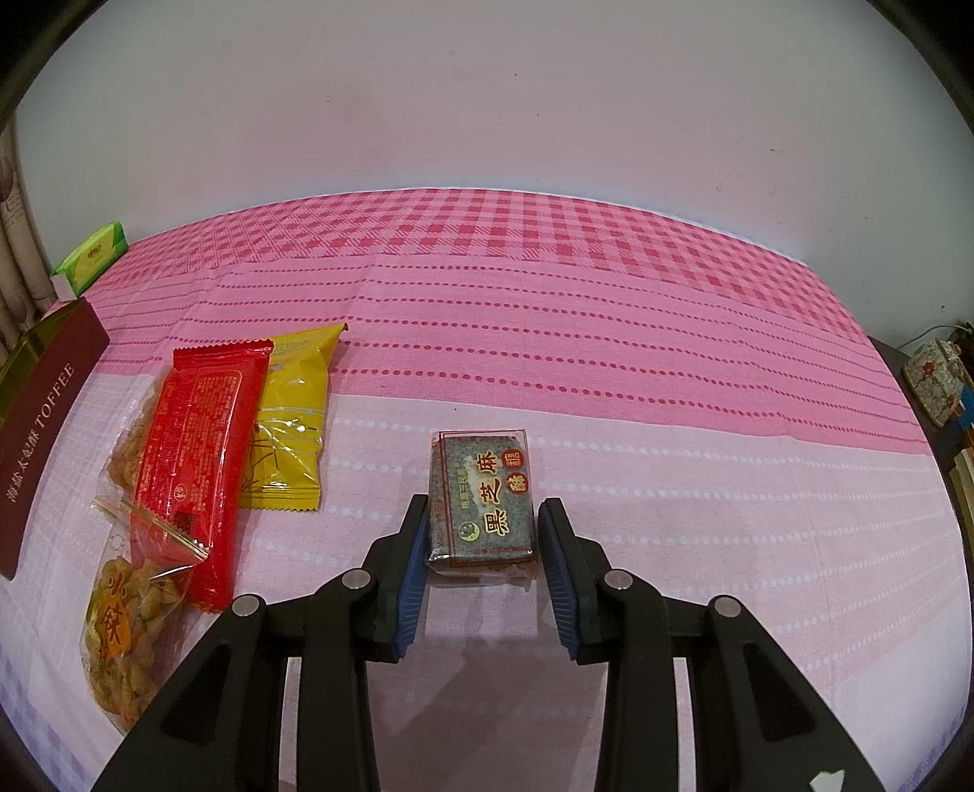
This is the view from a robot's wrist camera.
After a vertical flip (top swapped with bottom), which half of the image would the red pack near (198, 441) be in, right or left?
left
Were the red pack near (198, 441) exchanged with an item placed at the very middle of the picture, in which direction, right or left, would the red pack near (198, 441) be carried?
right
